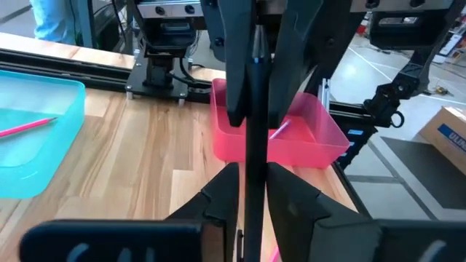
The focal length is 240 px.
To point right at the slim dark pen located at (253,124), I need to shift 0.2 cm to the left and 2.5 cm up.
